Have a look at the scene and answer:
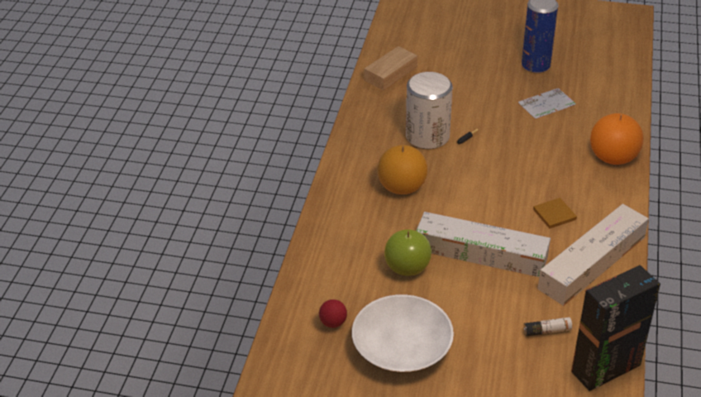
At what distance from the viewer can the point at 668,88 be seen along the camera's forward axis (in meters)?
3.345

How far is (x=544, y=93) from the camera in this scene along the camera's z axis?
6.397 feet

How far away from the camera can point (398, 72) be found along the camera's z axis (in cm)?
197.7

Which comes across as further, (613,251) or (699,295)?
(699,295)

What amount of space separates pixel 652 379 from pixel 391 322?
117.9cm

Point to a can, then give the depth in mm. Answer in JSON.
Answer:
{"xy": [539, 35], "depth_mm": 1938}

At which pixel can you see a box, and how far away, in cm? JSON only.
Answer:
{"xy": [485, 244], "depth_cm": 161.2}

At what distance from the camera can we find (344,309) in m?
1.530

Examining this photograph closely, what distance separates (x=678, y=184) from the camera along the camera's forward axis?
9.884 feet

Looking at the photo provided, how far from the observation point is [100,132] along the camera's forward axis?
3227mm

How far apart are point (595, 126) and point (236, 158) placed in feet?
5.008

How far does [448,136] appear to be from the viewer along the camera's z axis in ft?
6.043

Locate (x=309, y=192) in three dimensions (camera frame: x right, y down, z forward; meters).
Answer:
(-0.065, -0.010, 1.763)

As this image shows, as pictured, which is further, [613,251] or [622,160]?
[622,160]

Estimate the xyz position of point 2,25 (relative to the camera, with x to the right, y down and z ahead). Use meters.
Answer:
(-1.157, -0.575, 3.669)

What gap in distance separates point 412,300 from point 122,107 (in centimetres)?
197.0

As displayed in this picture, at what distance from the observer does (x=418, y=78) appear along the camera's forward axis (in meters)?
1.803

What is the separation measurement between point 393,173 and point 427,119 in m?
0.136

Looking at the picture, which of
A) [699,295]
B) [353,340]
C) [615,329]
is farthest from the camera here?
[699,295]
